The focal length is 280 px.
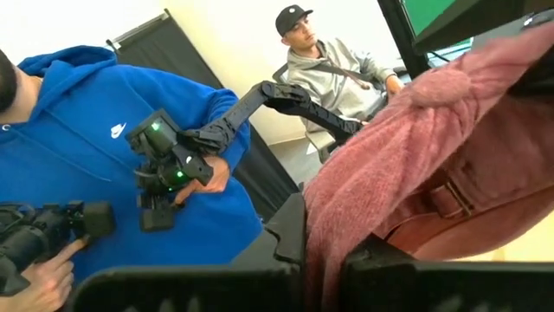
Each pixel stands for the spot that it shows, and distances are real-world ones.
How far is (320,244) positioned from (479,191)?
0.126m

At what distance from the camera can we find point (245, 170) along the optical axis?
2471 mm

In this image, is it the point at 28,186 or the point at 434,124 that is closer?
the point at 434,124

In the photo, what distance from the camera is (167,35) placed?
219.5 centimetres

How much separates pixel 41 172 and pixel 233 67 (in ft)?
7.414

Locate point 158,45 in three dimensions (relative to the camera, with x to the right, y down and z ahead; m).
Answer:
(-0.947, -0.859, 2.143)

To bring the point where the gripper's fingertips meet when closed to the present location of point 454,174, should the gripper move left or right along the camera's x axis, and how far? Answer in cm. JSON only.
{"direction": "right", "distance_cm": 8.8}

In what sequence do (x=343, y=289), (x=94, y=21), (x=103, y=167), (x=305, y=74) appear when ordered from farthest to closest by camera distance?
(x=94, y=21) → (x=305, y=74) → (x=103, y=167) → (x=343, y=289)

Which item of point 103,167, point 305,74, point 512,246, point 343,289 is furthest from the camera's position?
point 305,74

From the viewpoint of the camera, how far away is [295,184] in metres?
3.050

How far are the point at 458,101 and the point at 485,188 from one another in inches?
3.55

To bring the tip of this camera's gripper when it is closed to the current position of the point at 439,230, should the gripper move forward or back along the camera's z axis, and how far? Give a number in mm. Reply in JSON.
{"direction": "forward", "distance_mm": 47}

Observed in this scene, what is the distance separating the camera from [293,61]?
5.583 feet

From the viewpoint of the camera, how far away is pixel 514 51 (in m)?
0.100

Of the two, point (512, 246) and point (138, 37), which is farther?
point (138, 37)

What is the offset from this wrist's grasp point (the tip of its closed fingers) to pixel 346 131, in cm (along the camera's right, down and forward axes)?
(20.0, -10.1, 79.5)

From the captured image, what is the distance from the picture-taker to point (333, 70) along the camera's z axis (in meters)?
1.633

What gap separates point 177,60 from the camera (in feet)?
7.297

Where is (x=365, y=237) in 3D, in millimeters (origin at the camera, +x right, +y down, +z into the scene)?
(21, 20, 70)

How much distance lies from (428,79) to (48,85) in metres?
0.777

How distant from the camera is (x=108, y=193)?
60.6 cm

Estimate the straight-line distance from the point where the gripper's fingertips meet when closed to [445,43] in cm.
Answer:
11.7

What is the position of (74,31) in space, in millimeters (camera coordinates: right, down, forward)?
(-1389, -841, 1857)

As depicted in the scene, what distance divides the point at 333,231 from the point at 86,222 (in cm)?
59.5

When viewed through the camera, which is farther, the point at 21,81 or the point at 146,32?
the point at 146,32

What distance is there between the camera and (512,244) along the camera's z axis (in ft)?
1.599

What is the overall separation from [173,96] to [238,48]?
2001 mm
